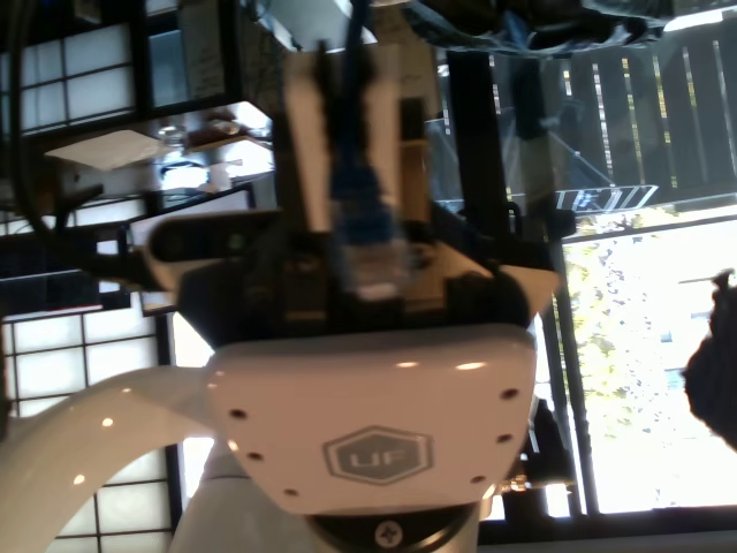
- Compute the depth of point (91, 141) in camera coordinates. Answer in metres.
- Approx. 1.77 m
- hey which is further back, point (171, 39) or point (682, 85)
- Point (682, 85)
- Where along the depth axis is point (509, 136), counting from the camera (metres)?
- Approx. 2.69 m
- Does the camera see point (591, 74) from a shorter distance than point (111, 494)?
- No
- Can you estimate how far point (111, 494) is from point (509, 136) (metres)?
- Approx. 1.89 m
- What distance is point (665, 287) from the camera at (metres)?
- Approx. 3.06 m
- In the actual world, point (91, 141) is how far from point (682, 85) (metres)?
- Approx. 2.64 m
